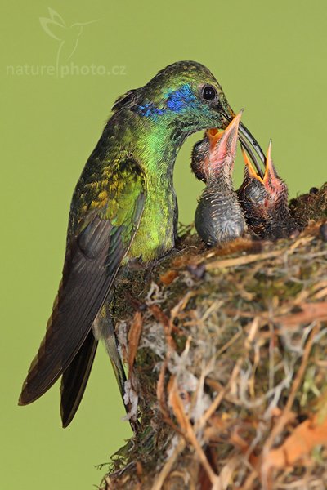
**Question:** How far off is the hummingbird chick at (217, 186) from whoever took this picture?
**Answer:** about 287 mm

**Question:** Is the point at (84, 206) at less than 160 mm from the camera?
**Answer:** no

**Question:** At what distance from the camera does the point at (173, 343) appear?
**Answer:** about 230 mm

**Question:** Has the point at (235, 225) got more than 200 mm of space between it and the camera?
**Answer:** yes

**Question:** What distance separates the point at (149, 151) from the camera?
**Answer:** about 287 mm

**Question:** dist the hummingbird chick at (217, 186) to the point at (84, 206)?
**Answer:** about 33 mm

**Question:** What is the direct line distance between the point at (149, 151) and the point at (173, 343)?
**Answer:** about 72 mm

